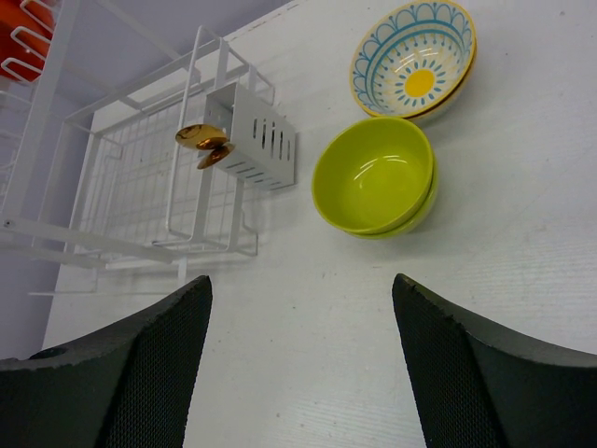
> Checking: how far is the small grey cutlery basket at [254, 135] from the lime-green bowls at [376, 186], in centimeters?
The distance is about 14.6 cm.
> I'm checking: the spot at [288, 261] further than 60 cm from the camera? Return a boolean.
False
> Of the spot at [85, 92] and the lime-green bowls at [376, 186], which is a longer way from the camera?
Looks like the spot at [85, 92].
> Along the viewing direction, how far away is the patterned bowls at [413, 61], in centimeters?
Roughly 39.4 cm.
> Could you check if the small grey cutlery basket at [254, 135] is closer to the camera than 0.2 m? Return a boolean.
False
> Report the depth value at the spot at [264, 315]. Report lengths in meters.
Close to 0.443 m.
